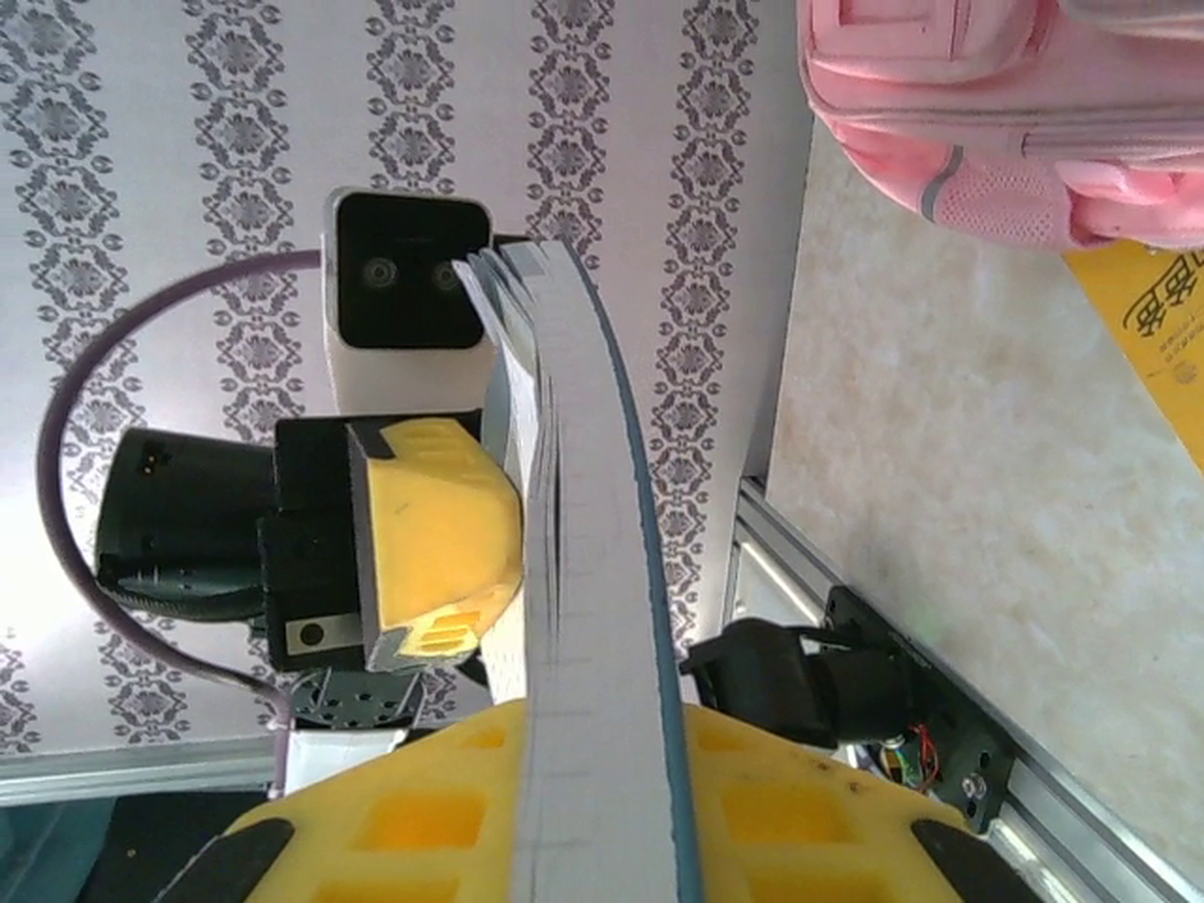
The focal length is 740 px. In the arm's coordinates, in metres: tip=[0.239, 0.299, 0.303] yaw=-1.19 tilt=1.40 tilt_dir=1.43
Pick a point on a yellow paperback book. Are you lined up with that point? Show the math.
Yellow paperback book: at (1152, 318)
Where the gripper would land, going straight down: right of the picture
Error right in the picture ≈ -0.159 m
Error up in the picture ≈ 0.108 m
Picture right, in the arm's axes = (cos(yaw), sin(yaw)) = (cos(-1.19), sin(-1.19)) = (0.372, -0.928)
Picture up, in the arm's axes = (-sin(yaw), cos(yaw)) = (0.928, 0.372)
Move = error right × picture right + error up × picture up = -0.159 × (0.372, -0.928) + 0.108 × (0.928, 0.372) = (0.041, 0.188) m
Target = tip + move = (0.239, 0.299) + (0.041, 0.188) = (0.280, 0.487) m
Length of the move = √(0.041² + 0.188²) = 0.192 m
Lined up (within 0.02 m)? 0.192 ≥ 0.02, so no
